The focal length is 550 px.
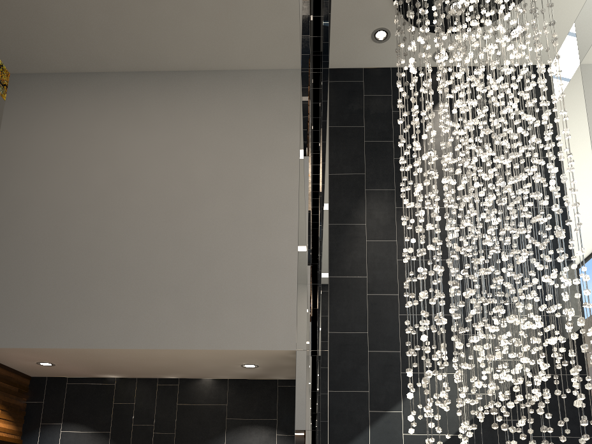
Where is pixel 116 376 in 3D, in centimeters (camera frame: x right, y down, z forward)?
(-208, 175, 612)

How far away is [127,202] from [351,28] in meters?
2.80

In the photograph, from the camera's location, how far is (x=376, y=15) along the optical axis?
5866mm

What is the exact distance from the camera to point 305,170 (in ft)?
19.3

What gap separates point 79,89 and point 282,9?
2.38m

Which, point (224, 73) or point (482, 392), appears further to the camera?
point (224, 73)

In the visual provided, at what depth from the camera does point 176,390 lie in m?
6.10

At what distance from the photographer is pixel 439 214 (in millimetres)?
5591

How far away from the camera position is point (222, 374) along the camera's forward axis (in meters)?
5.97

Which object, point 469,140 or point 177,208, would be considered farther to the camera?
point 177,208

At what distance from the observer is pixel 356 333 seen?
5038 mm

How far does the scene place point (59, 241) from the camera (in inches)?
220

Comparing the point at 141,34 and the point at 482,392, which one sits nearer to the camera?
the point at 482,392

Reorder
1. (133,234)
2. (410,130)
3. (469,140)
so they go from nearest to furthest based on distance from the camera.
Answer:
(469,140), (133,234), (410,130)

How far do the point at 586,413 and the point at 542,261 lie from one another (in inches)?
57.8

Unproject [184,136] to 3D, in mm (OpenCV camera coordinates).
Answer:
(-1168, -868, 6118)

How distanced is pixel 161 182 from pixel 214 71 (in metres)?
1.43

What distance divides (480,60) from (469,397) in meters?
3.57

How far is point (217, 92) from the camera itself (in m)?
6.36

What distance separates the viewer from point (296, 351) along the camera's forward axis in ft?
16.3

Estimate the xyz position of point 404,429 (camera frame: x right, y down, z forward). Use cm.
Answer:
(97, 180, 461)

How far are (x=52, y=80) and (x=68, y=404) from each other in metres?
3.60

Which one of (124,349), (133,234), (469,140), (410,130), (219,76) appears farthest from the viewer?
(219,76)
